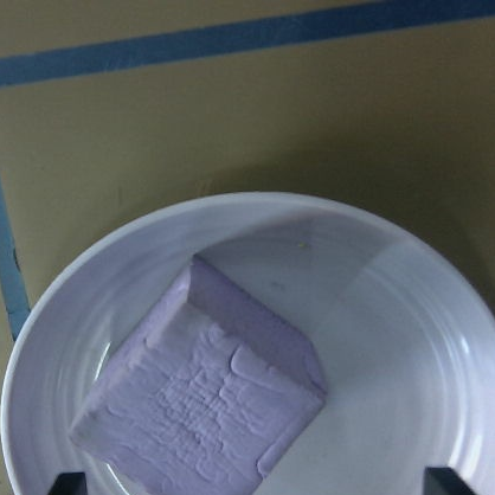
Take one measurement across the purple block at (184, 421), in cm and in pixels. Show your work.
True span ≈ 7.9 cm
Edge pixels: (136, 482), (272, 313)
Span in the image = √((272 - 136)² + (482 - 313)²) = 217 px
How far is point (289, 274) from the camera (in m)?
0.216
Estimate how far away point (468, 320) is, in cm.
20.2
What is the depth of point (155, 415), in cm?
17.9
